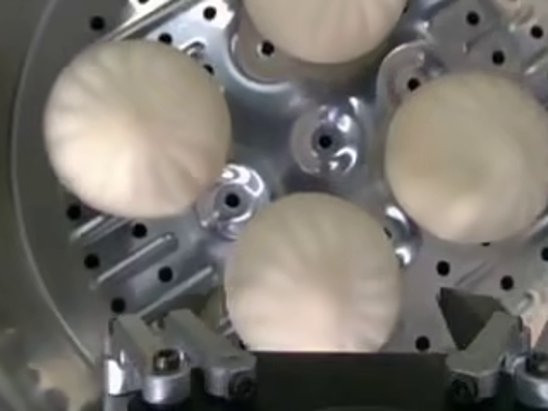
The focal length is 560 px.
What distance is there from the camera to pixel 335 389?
15.1 centimetres

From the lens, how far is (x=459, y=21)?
0.859 feet

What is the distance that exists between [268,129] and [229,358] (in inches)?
5.32

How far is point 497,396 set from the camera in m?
0.151

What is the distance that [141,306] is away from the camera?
10.37 inches

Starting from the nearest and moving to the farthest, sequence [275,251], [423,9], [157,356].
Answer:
[157,356], [275,251], [423,9]

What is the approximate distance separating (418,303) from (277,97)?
0.117 m

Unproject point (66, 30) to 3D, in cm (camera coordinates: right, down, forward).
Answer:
(-9.7, -8.2, 26.3)

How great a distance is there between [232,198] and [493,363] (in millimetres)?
148

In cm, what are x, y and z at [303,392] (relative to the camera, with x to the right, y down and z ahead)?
(0.8, 4.9, 15.1)

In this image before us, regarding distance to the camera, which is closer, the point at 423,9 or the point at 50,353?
the point at 50,353

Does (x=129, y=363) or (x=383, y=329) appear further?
(x=383, y=329)

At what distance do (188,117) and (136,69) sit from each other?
0.028 metres

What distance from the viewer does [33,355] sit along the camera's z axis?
222mm

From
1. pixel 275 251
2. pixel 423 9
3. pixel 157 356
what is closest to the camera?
pixel 157 356

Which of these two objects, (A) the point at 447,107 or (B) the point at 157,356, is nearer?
(B) the point at 157,356

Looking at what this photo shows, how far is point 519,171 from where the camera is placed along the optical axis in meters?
0.217

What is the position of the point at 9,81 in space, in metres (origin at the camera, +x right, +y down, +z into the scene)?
(-0.116, -0.054, 0.250)

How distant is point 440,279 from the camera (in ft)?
0.861

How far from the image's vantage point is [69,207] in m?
0.264

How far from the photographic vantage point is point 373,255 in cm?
22.3

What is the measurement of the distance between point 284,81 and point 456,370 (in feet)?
0.525

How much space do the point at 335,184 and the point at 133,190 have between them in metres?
0.092
